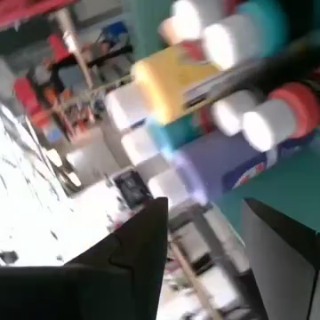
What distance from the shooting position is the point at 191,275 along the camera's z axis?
8.185 ft

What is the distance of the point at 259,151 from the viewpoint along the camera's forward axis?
216 mm

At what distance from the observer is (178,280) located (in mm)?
2726

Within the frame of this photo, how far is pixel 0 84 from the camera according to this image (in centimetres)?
443.2

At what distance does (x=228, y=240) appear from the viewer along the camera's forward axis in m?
2.712

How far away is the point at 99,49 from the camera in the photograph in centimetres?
291.8

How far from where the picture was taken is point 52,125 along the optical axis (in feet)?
9.614

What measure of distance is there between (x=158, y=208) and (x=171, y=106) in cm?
11.5

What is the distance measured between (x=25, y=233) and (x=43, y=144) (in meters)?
1.538

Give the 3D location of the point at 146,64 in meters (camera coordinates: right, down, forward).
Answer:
(-0.009, -0.063, 0.193)

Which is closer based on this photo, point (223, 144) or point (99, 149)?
point (223, 144)

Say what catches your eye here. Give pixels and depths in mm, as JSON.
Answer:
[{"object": "bottles", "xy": [186, 80], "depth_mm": 194}]

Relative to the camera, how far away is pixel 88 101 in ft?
9.540

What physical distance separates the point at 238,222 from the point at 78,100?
274.5 centimetres

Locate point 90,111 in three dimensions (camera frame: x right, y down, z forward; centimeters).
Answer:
(-72.7, -51.4, 312.2)

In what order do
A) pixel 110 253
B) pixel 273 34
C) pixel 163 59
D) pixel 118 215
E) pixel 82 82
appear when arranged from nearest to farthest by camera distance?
pixel 110 253 < pixel 273 34 < pixel 163 59 < pixel 82 82 < pixel 118 215

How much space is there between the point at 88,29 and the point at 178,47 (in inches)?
103.37

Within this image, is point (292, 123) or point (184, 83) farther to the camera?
point (184, 83)
